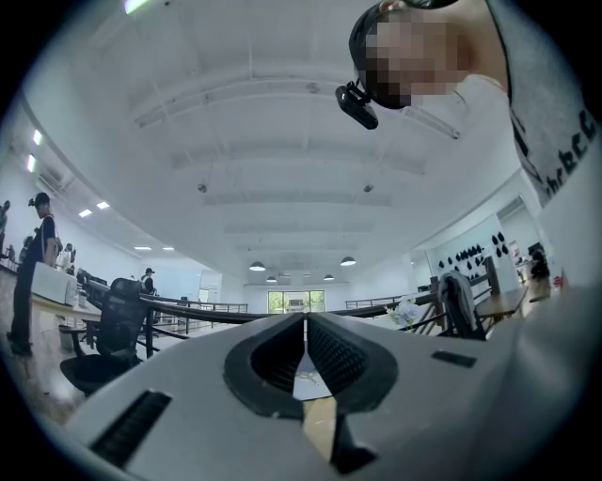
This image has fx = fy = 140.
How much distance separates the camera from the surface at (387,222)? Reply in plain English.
Roughly 14.2 feet.
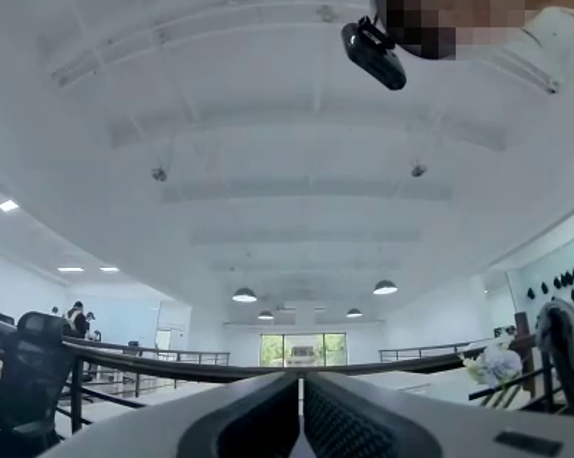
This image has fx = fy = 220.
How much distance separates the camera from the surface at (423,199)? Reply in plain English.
Roughly 11.6 feet.
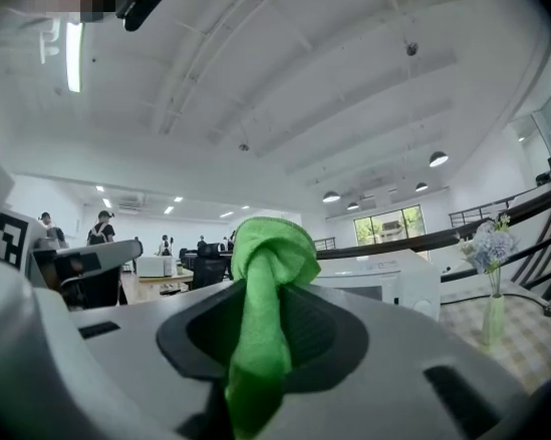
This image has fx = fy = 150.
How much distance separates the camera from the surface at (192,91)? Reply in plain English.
Roughly 5.4 feet.
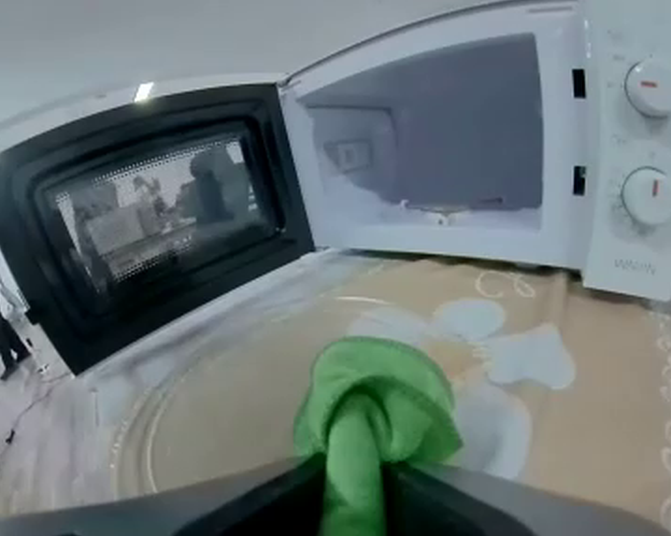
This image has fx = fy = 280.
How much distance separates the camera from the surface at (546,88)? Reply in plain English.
Roughly 0.6 feet.
